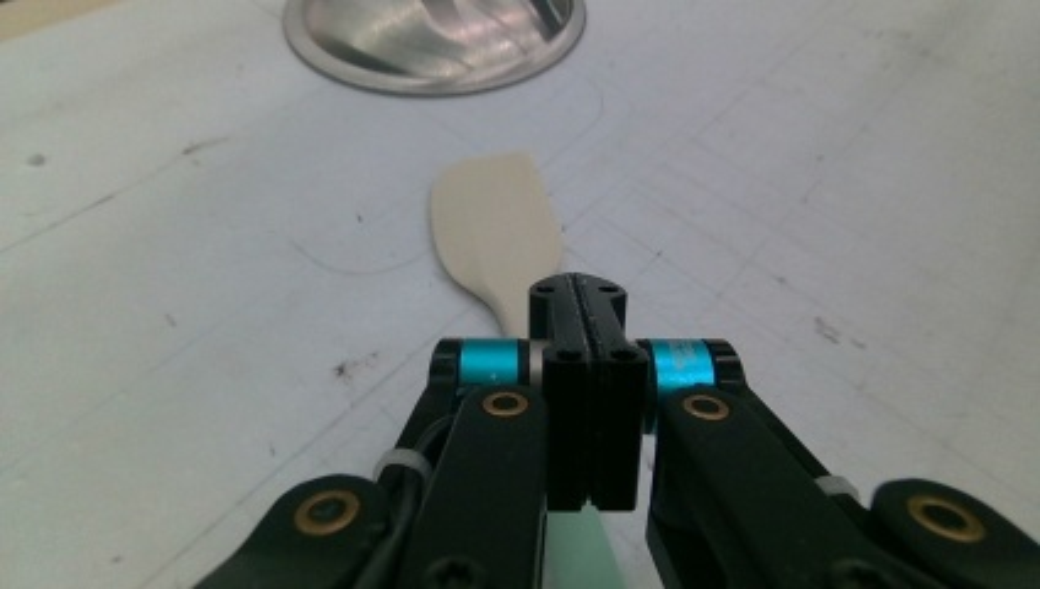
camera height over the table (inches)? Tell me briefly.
The lens's height over the table is 5.5 in.
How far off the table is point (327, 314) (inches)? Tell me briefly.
Relative to the table, the height of point (327, 314) is 0.0 in.
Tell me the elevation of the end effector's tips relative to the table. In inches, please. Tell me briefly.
To bring its tips level with the table, the hand must descend 1.7 in.
